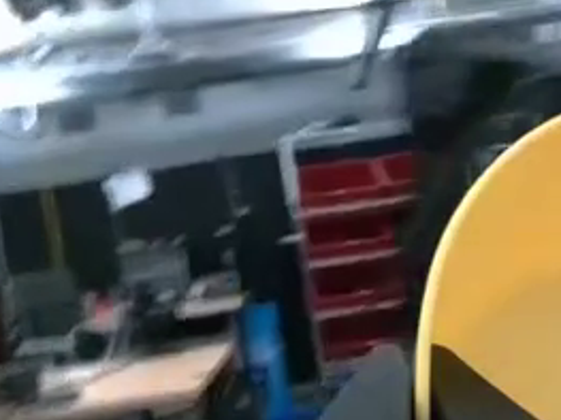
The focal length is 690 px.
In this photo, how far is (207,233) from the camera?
4.123 m

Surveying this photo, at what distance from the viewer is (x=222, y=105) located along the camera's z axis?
4568 mm

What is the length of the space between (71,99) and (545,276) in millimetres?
4636

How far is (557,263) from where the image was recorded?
139 mm

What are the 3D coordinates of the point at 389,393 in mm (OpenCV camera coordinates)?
(14, 23, 84)

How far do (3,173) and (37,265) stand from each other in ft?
2.501

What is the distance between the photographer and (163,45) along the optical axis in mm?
4523

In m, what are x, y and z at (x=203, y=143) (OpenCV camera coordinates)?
(-0.484, -0.419, 4.610)

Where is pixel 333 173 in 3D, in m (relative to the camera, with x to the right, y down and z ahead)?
(0.314, -0.202, 3.981)

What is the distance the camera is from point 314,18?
4.445m

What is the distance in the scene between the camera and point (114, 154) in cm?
456.5

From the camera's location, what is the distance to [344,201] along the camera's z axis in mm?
3945

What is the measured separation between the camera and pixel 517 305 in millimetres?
134

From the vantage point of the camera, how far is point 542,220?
0.431 feet
